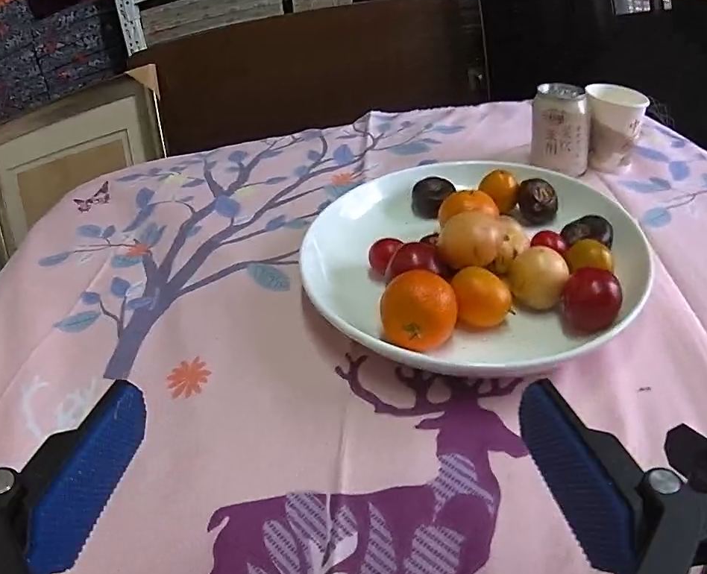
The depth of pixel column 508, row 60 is 101.9 centimeters.
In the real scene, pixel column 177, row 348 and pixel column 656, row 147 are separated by 56.6 centimeters, point to point.
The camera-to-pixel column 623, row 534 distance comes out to 6.1 centimeters.
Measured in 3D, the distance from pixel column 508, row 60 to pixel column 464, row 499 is 111.4 centimeters.
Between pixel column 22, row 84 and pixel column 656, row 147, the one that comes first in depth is pixel column 656, row 147.
